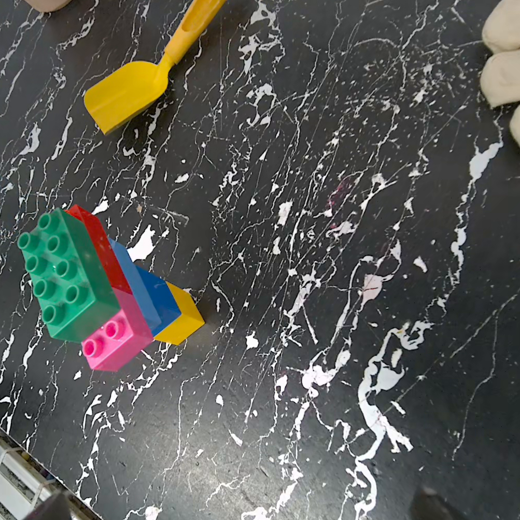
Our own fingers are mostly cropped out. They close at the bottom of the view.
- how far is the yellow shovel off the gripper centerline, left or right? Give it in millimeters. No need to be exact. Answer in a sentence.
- The TCP must translate sideways to align with the yellow shovel, by 121 millimetres left.
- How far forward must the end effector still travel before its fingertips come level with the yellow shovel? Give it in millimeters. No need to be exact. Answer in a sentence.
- In the pointing direction, the distance still to close between the jaws and the yellow shovel is 360 millimetres.
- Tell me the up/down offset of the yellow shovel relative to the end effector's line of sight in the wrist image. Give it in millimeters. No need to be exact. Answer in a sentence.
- In the end effector frame, the vertical misalignment between the approach axis and the yellow shovel is 123 millimetres up.
